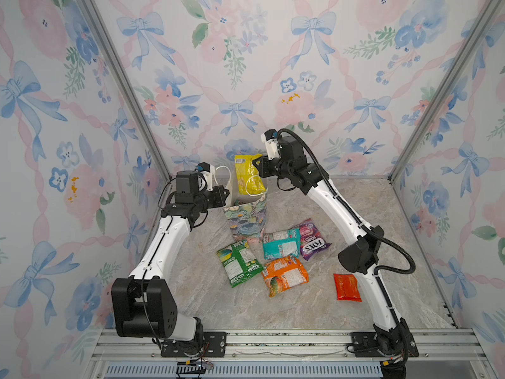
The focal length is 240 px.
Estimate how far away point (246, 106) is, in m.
0.978
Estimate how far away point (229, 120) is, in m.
1.024
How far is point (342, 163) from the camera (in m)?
1.210
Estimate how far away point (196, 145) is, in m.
1.124
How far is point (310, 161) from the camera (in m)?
1.200
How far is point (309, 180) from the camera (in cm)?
62.6
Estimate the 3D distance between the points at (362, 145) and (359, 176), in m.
0.198
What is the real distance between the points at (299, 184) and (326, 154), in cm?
59.3
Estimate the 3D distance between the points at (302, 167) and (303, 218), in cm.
45.3
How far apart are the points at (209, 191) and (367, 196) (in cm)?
79.2
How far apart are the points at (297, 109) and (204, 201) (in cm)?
57.5
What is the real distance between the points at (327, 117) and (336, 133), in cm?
10.1
